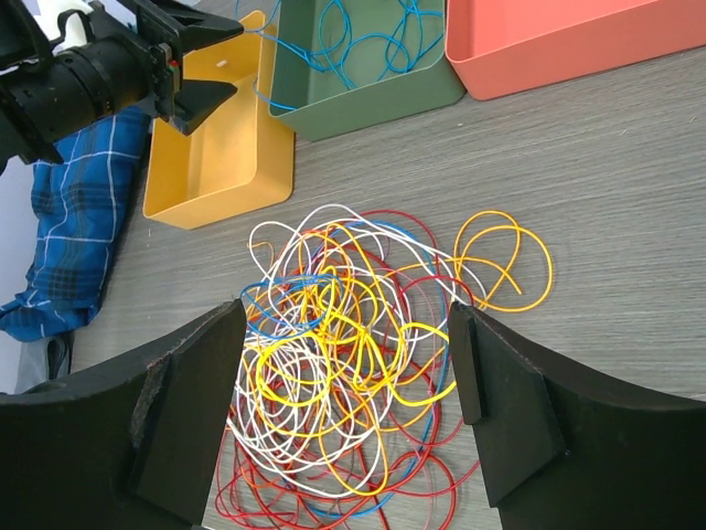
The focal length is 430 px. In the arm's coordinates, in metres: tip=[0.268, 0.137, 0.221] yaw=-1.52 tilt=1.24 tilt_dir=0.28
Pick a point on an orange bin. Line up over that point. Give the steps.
Orange bin: pixel (509, 46)
Going straight down, the gripper lands at: (504, 360)
Gap right in the picture ≈ 0.041 m
Gap up in the picture ≈ 0.206 m
Picture right, in the arm's axes = (cos(yaw), sin(yaw)) = (cos(-1.52), sin(-1.52)) = (0.051, -0.999)
Picture up, in the arm's axes = (-sin(yaw), cos(yaw)) = (0.999, 0.051)
Move = gap right × picture right + gap up × picture up = 0.041 × (0.051, -0.999) + 0.206 × (0.999, 0.051) = (0.208, -0.030) m
Goal = tip + move = (0.268, 0.137) + (0.208, -0.030) = (0.476, 0.107) m
Distance to move = √(0.208² + (-0.030)²) = 0.210 m
Already lined up (within 0.02 m)? 0.210 ≥ 0.02, so no
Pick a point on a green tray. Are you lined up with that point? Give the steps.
Green tray: pixel (329, 110)
Going straight down, the gripper lands at: (504, 360)
Gap right in the picture ≈ -0.123 m
Gap up in the picture ≈ 0.225 m
Picture right, in the arm's axes = (cos(yaw), sin(yaw)) = (cos(-1.52), sin(-1.52)) = (0.051, -0.999)
Picture up, in the arm's axes = (-sin(yaw), cos(yaw)) = (0.999, 0.051)
Move = gap right × picture right + gap up × picture up = -0.123 × (0.051, -0.999) + 0.225 × (0.999, 0.051) = (0.219, 0.134) m
Goal = tip + move = (0.268, 0.137) + (0.219, 0.134) = (0.487, 0.271) m
Distance to move = √(0.219² + 0.134²) = 0.257 m
Lined up (within 0.02 m)? 0.257 ≥ 0.02, so no
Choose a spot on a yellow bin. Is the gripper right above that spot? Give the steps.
Yellow bin: pixel (228, 170)
Going straight down, the gripper lands at: (504, 360)
Gap right in the picture ≈ -0.301 m
Gap up in the picture ≈ 0.235 m
Picture right, in the arm's axes = (cos(yaw), sin(yaw)) = (cos(-1.52), sin(-1.52)) = (0.051, -0.999)
Picture up, in the arm's axes = (-sin(yaw), cos(yaw)) = (0.999, 0.051)
Move = gap right × picture right + gap up × picture up = -0.301 × (0.051, -0.999) + 0.235 × (0.999, 0.051) = (0.219, 0.313) m
Goal = tip + move = (0.268, 0.137) + (0.219, 0.313) = (0.487, 0.450) m
Distance to move = √(0.219² + 0.313²) = 0.382 m
Lined up (within 0.02 m)? 0.382 ≥ 0.02, so no
